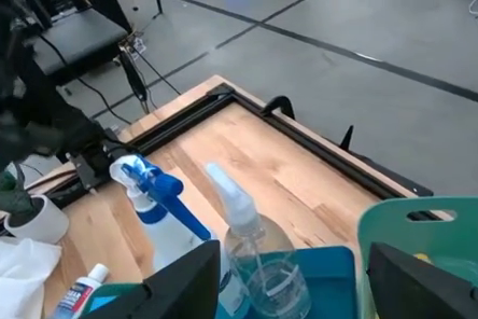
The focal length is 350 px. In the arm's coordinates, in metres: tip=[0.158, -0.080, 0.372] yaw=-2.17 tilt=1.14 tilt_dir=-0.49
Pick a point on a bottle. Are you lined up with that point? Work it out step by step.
Bottle: at (258, 248)
Spot straight below the gripper: below the image
Gap right in the image ≈ -0.068 m
Gap up in the image ≈ 0.160 m
Image right, in the arm's axes = (cos(yaw), sin(yaw)) = (cos(-2.17), sin(-2.17)) = (-0.564, -0.826)
Image up, in the arm's axes = (-sin(yaw), cos(yaw)) = (0.826, -0.564)
Move = gap right × image right + gap up × image up = -0.068 × (-0.564, -0.826) + 0.160 × (0.826, -0.564) = (0.171, -0.034) m
Target = tip + move = (0.158, -0.080) + (0.171, -0.034) = (0.329, -0.114) m
Length of the move = √(0.171² + (-0.034)²) = 0.174 m
Lined up (within 0.02 m)? 0.174 ≥ 0.02, so no
